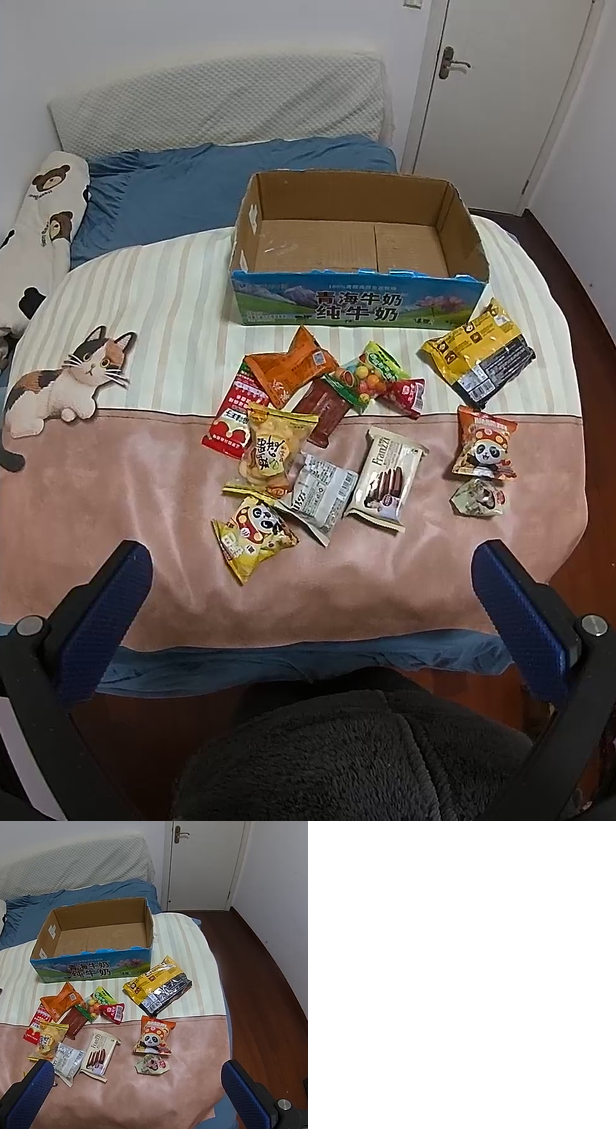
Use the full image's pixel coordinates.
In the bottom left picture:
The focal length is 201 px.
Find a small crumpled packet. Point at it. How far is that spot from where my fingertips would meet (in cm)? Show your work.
Where the fingertips would meet: pixel (139, 1058), depth ≈ 12.9 cm
Small crumpled packet: pixel (151, 1064), depth ≈ 45.2 cm
Ahead = object depth − fingertip depth = 45.2 − 12.9 = 32.3 cm
Right of the fingertips ≈ 3.0 cm
Down from the fingertips ≈ 10.6 cm
Distance = √(ahead² + right² + down²) = √(32.3² + 3.0² + 10.6²) = 34.1 cm
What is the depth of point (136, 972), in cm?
57.1
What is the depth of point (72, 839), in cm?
127.3
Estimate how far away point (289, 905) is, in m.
1.267
